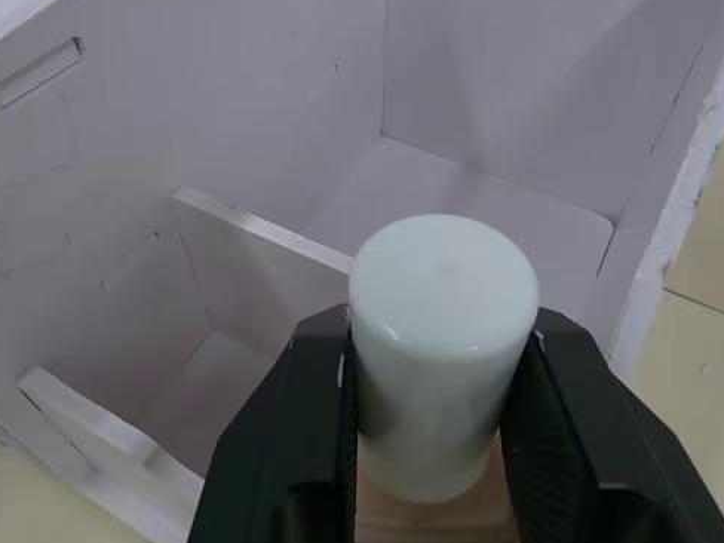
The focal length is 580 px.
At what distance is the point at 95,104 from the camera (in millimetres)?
117

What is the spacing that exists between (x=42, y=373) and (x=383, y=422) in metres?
0.09

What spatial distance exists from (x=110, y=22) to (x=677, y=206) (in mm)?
108

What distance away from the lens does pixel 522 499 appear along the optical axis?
7.8 cm

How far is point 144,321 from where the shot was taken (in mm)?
165

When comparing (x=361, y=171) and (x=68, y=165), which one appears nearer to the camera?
(x=68, y=165)

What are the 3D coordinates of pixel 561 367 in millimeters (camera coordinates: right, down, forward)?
(25, 12, 73)

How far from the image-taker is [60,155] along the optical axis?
4.48 inches

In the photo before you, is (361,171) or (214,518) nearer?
(214,518)

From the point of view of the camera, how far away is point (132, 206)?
0.14m

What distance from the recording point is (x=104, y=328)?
150mm

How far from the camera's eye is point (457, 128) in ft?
0.78

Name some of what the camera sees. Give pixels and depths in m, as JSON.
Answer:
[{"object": "white-capped bottle", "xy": [441, 343], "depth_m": 0.071}]

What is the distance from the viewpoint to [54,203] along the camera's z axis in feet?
0.38

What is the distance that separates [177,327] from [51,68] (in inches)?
3.71

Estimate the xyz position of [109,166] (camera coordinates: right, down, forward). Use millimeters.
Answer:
(-55, -23, 127)

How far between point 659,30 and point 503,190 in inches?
3.40

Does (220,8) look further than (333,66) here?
No
